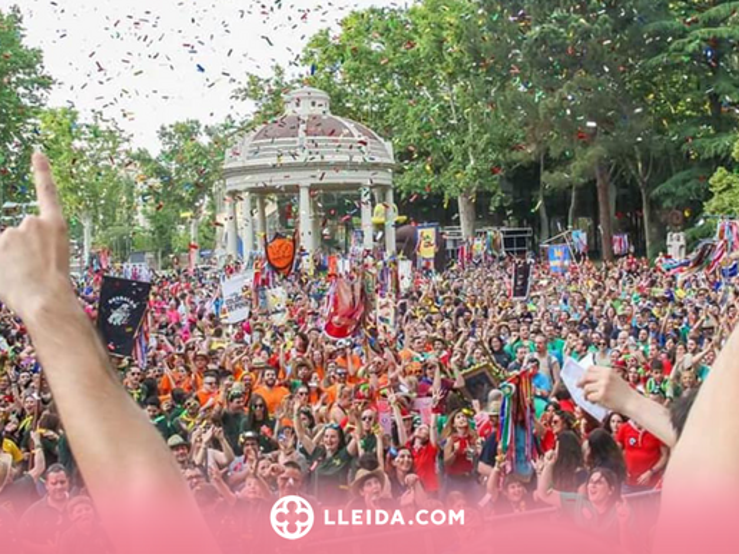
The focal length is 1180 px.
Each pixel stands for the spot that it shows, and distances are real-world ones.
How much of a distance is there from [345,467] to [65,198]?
6628 centimetres

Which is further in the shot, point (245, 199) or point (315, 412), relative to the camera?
point (245, 199)

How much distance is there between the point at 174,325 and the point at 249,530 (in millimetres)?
15025

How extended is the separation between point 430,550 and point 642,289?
849 inches

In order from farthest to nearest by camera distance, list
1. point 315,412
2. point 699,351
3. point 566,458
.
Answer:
1. point 699,351
2. point 315,412
3. point 566,458

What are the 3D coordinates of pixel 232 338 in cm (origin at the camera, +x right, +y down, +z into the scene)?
(-217, 98, 1876)

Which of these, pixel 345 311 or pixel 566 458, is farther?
pixel 345 311

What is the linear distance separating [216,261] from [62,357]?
62.6 m

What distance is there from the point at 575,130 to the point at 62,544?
4124cm

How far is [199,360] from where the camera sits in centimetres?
1500

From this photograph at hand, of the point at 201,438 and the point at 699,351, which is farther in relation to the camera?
the point at 699,351

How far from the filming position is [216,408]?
11.1 metres

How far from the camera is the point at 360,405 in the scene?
10.9 m

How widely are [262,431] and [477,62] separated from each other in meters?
40.9

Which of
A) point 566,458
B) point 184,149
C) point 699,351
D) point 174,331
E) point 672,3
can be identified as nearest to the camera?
point 566,458

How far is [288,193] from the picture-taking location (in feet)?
200

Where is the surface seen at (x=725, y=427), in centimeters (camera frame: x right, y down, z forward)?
(40, 17, 132)

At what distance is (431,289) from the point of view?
93.9 feet

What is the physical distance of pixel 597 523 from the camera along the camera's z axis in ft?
21.6

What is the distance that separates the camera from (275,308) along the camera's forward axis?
21.2 metres

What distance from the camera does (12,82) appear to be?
4451cm

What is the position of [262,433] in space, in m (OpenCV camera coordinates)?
(-0.97, 1.41, 10.69)

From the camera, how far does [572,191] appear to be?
59613mm
